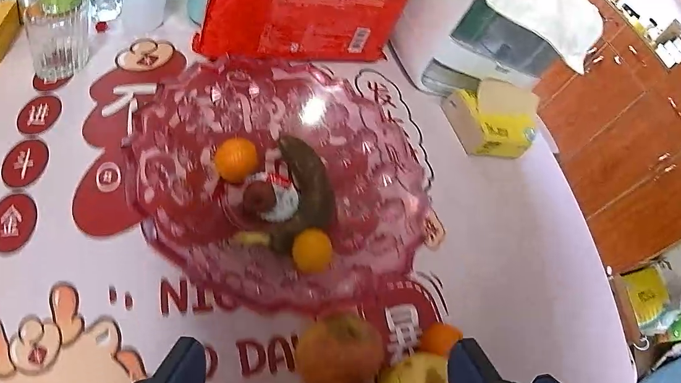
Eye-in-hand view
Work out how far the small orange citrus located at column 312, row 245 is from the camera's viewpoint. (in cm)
30.5
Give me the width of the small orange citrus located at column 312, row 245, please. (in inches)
1.3
